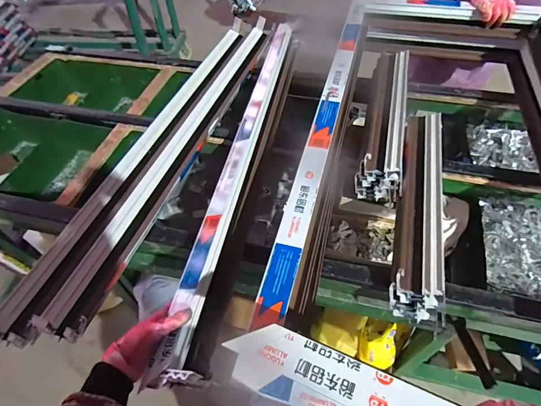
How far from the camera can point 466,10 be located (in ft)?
3.330

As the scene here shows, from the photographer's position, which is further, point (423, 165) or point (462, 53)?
point (462, 53)

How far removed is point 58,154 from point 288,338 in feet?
3.305

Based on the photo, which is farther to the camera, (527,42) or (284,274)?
(527,42)

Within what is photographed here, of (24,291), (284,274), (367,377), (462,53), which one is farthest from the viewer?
(462,53)

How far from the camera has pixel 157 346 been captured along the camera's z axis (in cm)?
51.0

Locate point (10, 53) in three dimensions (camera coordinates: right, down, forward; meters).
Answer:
(-1.545, -0.887, 2.024)

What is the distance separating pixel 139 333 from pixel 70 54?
1089 mm

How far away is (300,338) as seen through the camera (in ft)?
1.173

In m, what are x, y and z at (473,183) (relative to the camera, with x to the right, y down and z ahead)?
(0.489, -0.046, 0.810)

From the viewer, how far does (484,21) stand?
1004 mm

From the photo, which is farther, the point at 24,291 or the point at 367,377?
the point at 24,291

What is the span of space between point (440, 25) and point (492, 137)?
15.15 inches

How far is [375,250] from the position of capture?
32.28 inches

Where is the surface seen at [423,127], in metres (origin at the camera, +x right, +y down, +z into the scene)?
(0.375, -0.184, 0.826)

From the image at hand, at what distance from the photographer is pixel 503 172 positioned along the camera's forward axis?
2.650 ft

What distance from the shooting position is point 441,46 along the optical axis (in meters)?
1.099

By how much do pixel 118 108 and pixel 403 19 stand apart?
3.342 ft

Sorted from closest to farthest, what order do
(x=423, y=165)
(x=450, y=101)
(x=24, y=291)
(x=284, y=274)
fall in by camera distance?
1. (x=284, y=274)
2. (x=24, y=291)
3. (x=423, y=165)
4. (x=450, y=101)

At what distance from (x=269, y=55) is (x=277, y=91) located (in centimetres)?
12.5

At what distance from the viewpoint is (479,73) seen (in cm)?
133.6

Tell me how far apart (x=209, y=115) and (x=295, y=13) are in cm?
211.6

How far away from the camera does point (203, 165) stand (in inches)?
42.75
